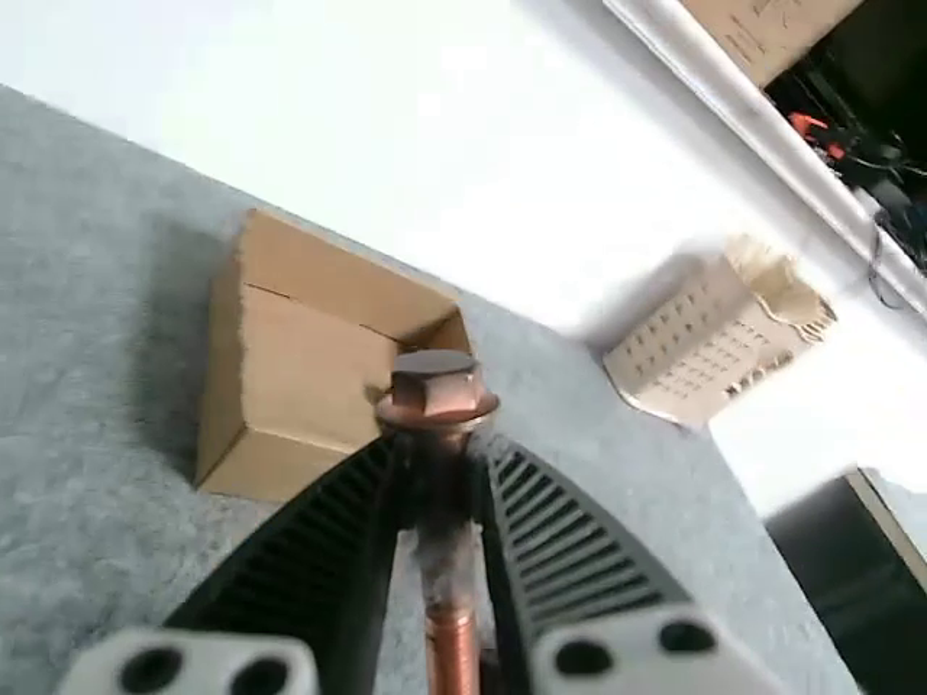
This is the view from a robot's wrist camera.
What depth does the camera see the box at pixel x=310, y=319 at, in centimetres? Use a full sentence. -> Along the camera's viewing axis, the box at pixel x=310, y=319 is 40.5 cm out.
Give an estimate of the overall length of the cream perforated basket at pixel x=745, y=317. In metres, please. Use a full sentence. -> The longest side of the cream perforated basket at pixel x=745, y=317 is approximately 0.187 m.
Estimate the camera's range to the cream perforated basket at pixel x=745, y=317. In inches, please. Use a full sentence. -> Relative to the camera, the cream perforated basket at pixel x=745, y=317 sits at a depth of 22.2 in.
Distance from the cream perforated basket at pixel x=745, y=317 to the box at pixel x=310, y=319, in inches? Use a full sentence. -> Between the box at pixel x=310, y=319 and the cream perforated basket at pixel x=745, y=317, the distance is 14.6 in.
